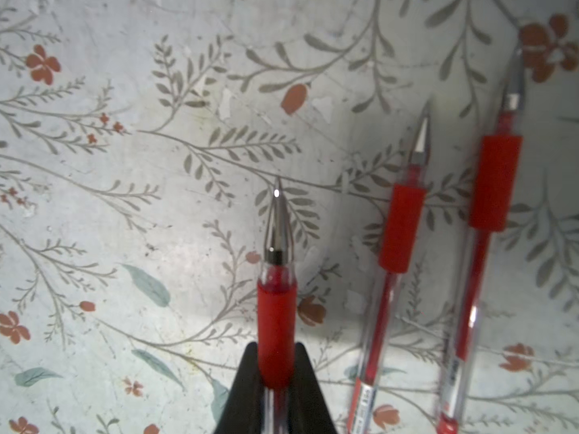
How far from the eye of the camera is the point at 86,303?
0.13 m

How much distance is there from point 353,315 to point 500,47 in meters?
0.10

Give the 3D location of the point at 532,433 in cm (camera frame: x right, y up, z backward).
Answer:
(10.1, -8.4, -12.1)

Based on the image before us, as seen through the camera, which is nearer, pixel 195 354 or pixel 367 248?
pixel 367 248

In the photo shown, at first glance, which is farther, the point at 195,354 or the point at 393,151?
the point at 195,354

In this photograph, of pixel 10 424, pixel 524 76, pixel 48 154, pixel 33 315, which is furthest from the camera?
pixel 10 424

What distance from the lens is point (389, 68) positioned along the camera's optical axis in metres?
0.09

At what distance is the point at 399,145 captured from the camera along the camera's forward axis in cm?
9.9

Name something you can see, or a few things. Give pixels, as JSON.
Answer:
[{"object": "uncapped red pen", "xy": [276, 303]}]

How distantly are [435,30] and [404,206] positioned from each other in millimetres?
55

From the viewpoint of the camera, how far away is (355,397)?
0.388 ft

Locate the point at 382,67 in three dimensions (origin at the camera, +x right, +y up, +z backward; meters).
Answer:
(0.032, 0.048, -0.093)

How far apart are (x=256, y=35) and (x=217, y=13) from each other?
0.02 meters

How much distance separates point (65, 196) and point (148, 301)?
5.7cm

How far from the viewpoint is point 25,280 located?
12.9cm

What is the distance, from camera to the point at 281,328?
0.07 metres

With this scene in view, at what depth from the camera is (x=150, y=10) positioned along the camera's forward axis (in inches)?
3.73

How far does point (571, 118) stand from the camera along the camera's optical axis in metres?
0.09
